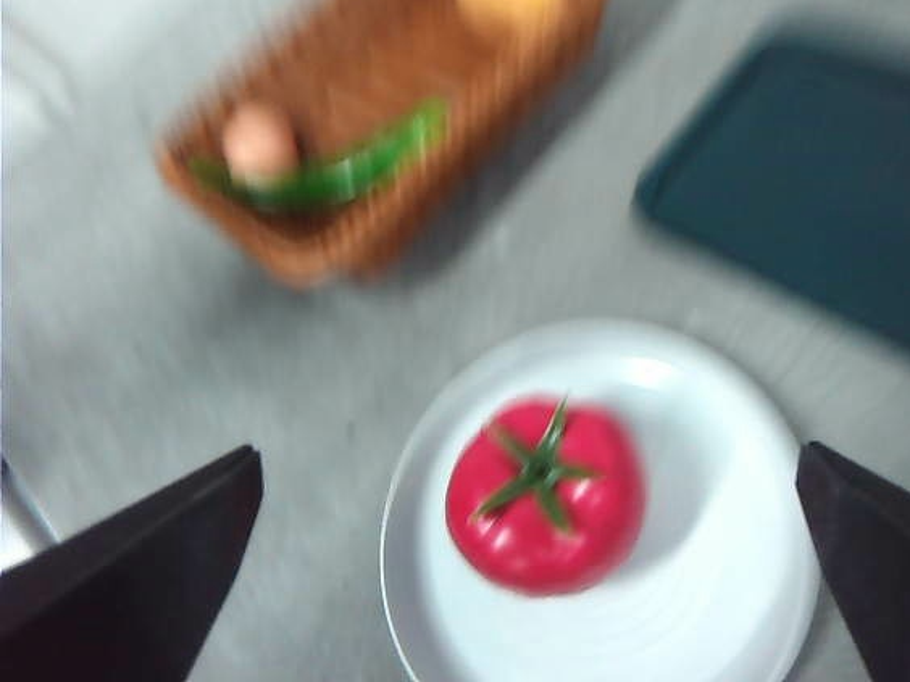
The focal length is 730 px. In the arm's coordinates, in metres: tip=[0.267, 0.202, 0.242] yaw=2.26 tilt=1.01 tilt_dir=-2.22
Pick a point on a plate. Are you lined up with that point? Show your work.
Plate: at (710, 424)
Going straight down, the gripper lands at: (714, 651)
Offset right in the picture: about 0.012 m
Offset up in the picture: about 0.089 m
Picture right, in the arm's axes = (cos(yaw), sin(yaw)) = (cos(2.26), sin(2.26)) = (-0.636, 0.772)
Picture up, in the arm's axes = (-sin(yaw), cos(yaw)) = (-0.772, -0.636)
Move = offset right * picture right + offset up * picture up = 0.012 * (-0.636, 0.772) + 0.089 * (-0.772, -0.636) = (-0.076, -0.047) m
Target = tip + move = (0.267, 0.202) + (-0.076, -0.047) = (0.191, 0.155) m
Length of the move = sqrt((-0.076)^2 + (-0.047)^2) = 0.089 m
Lined up (within 0.02 m)? 0.089 >= 0.02, so no
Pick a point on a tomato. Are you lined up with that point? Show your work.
Tomato: at (544, 497)
Going straight down, the gripper lands at: (714, 651)
Offset right in the picture: about -0.046 m
Offset up in the picture: about 0.045 m
Picture right, in the arm's axes = (cos(yaw), sin(yaw)) = (cos(2.26), sin(2.26)) = (-0.636, 0.772)
Picture up, in the arm's axes = (-sin(yaw), cos(yaw)) = (-0.772, -0.636)
Move = offset right * picture right + offset up * picture up = -0.046 * (-0.636, 0.772) + 0.045 * (-0.772, -0.636) = (-0.005, -0.064) m
Target = tip + move = (0.267, 0.202) + (-0.005, -0.064) = (0.262, 0.138) m
Length of the move = sqrt((-0.005)^2 + (-0.064)^2) = 0.064 m
Lined up (within 0.02 m)? 0.064 >= 0.02, so no
